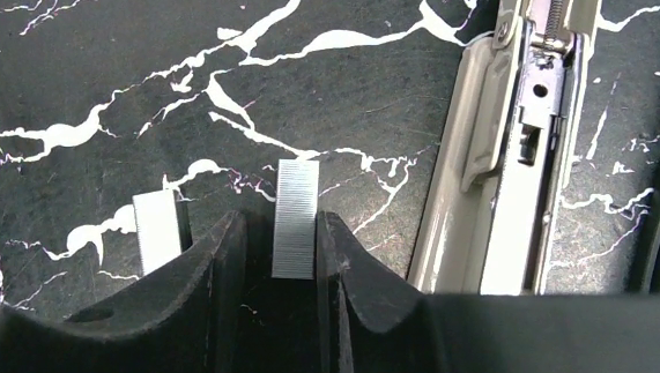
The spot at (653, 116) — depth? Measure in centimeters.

16.6

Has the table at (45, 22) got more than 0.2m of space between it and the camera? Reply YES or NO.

NO

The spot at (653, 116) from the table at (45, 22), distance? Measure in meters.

0.201

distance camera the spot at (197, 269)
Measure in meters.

0.096

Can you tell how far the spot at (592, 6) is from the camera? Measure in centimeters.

14.1

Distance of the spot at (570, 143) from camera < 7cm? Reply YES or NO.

NO

